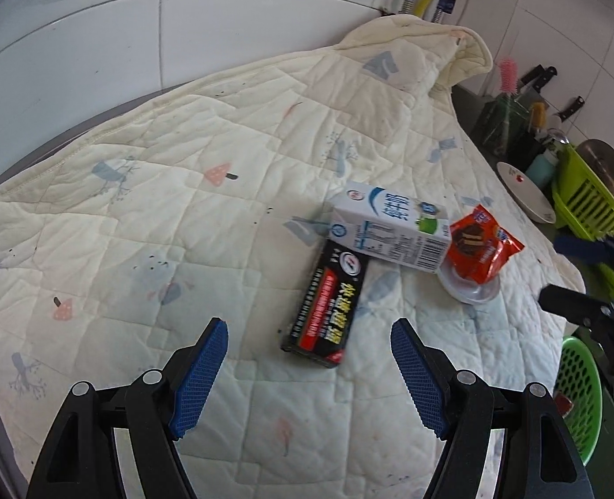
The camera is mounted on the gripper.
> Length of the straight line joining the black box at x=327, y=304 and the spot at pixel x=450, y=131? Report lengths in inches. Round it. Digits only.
16
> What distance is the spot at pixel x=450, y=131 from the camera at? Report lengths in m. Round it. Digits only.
0.40
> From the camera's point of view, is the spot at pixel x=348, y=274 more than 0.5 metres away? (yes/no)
No.
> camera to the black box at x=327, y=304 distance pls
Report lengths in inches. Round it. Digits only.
8
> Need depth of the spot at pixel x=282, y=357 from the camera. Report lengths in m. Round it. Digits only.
0.20
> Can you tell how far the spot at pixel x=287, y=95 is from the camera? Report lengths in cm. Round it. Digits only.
28
